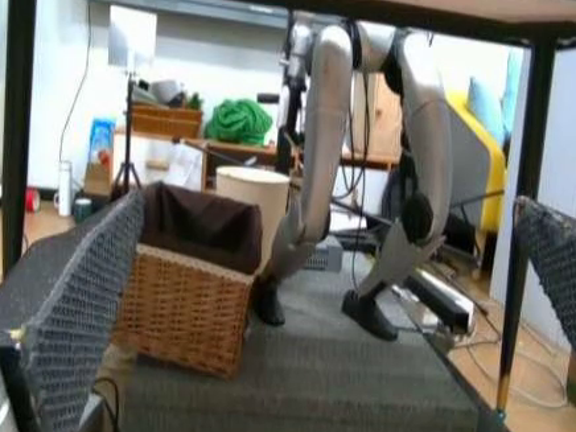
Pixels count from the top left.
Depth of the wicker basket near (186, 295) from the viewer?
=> 90.8 centimetres.
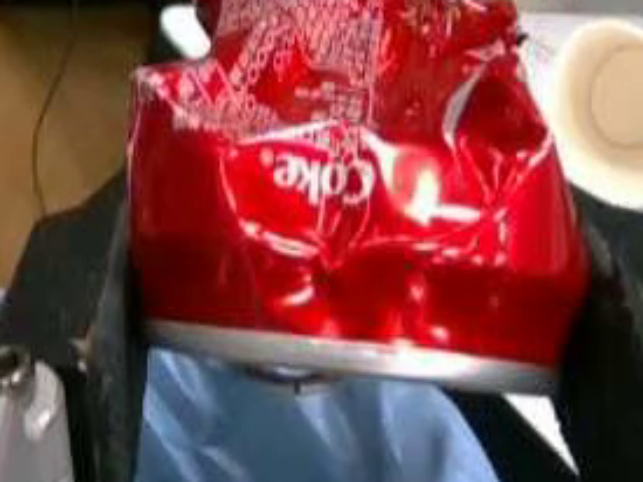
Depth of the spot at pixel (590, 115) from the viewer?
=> 51.6 centimetres.
